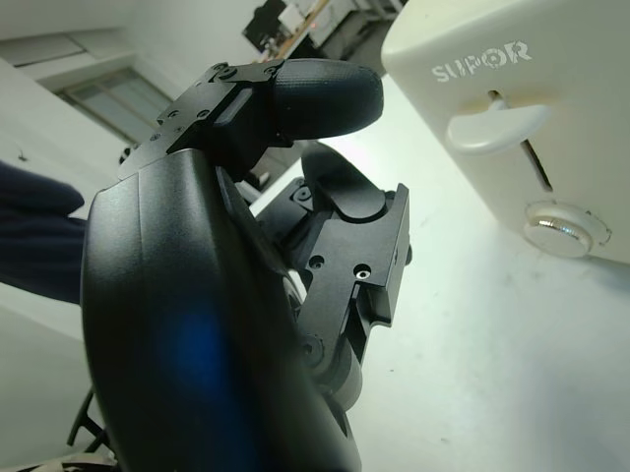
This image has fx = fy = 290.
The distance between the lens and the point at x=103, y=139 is 226 centimeters.
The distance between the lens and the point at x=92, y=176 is 203 centimeters.
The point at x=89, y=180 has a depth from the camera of 200 centimeters.
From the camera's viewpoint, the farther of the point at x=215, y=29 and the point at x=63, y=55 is the point at x=215, y=29.
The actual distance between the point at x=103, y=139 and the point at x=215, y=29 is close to 182 centimeters.
